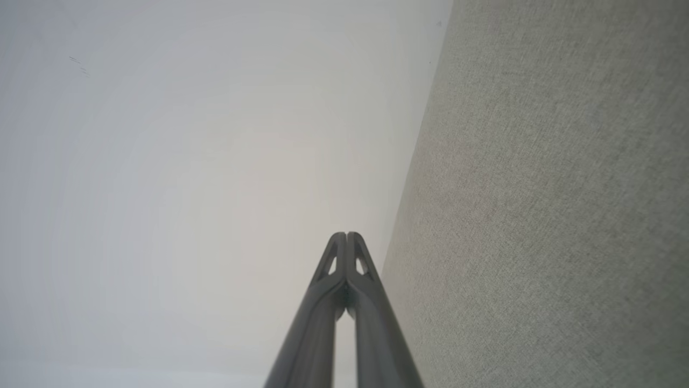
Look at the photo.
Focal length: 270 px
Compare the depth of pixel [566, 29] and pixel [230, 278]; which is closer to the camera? Pixel [566, 29].
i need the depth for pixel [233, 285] 69.2 cm.
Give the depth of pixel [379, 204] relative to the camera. 65.1 cm.
